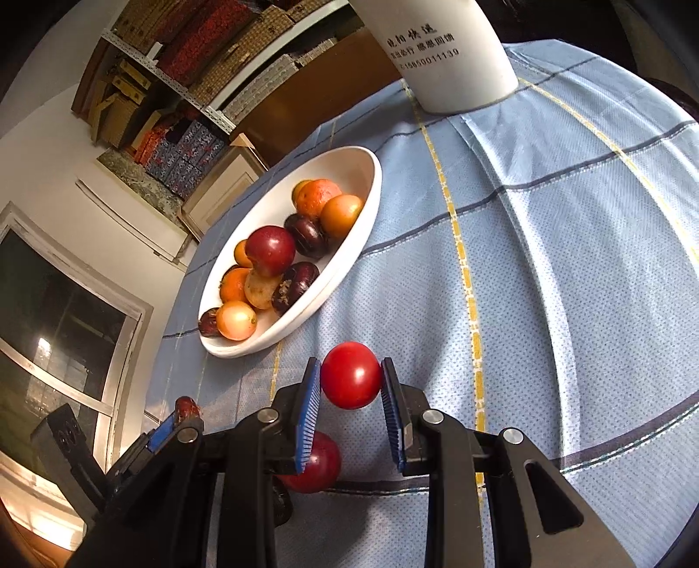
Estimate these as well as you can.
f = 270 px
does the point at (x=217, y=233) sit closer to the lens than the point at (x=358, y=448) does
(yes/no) No.
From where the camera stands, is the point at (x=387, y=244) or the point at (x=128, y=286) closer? The point at (x=387, y=244).
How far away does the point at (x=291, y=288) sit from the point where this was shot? 0.192 m.
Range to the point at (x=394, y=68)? 0.729 m.
